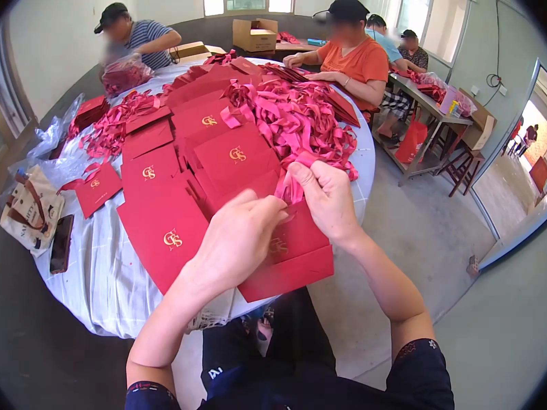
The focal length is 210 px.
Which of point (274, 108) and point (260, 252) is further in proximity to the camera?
point (274, 108)

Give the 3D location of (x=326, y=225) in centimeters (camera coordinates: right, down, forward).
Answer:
(5.8, 2.2, 22.7)

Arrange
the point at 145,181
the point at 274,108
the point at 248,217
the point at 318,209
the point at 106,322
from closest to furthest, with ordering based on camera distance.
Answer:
the point at 248,217, the point at 318,209, the point at 106,322, the point at 145,181, the point at 274,108

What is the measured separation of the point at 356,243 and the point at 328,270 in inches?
3.24

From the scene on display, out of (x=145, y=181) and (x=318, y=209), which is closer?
(x=318, y=209)

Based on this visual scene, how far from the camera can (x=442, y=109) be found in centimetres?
96.5

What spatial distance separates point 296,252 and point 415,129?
1.69 m

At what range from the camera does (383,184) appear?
1.68 m

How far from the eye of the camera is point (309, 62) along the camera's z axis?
3.243 ft

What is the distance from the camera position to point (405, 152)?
4.837 feet

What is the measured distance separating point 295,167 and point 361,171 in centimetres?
32.9

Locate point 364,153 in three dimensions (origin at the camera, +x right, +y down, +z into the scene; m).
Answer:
(0.256, -0.147, 0.544)

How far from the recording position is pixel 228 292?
1.007 ft

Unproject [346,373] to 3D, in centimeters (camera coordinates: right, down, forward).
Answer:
(40.1, 90.6, 81.1)

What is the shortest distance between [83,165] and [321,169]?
2.314 ft

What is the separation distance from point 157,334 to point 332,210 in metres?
0.26

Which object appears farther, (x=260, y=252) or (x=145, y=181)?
(x=145, y=181)

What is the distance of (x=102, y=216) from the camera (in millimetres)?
379

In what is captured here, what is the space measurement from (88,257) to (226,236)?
0.38 m

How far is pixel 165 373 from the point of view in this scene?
214 millimetres

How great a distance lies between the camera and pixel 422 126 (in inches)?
54.48

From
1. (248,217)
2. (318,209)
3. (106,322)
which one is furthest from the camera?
(106,322)

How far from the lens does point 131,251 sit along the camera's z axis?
1.143ft
